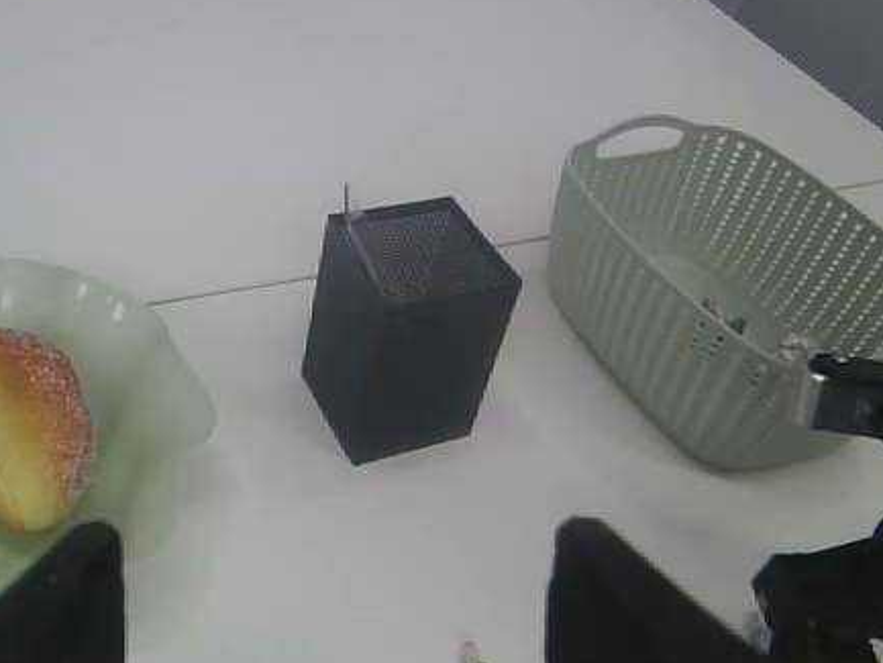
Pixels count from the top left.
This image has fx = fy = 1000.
**You're trying to reach the black pen holder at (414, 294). Move left or right?**
right

**How far should the end effector advance along its axis to be level with the black pen holder? In cm, please.**
approx. 32.1 centimetres

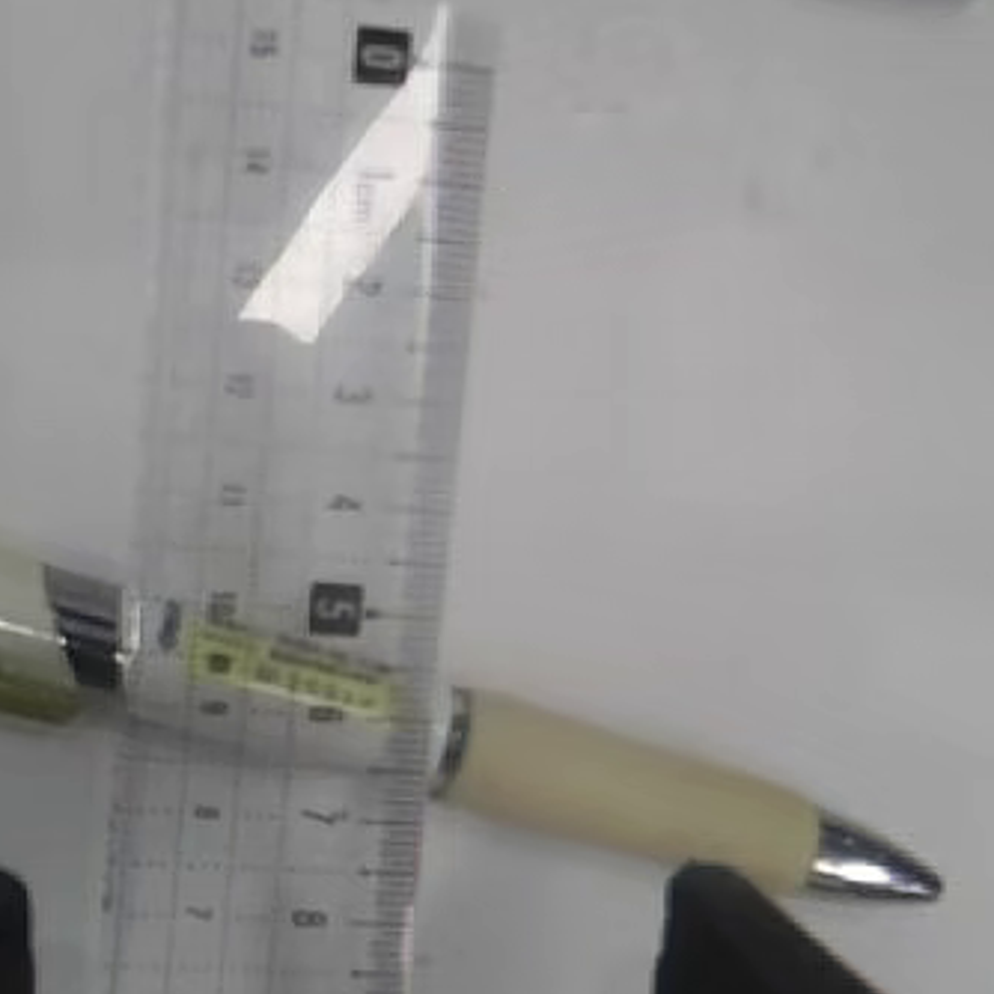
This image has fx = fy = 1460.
**How far should the end effector advance along its axis to be level with the ruler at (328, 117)? In cm, please.**
approx. 4.0 centimetres

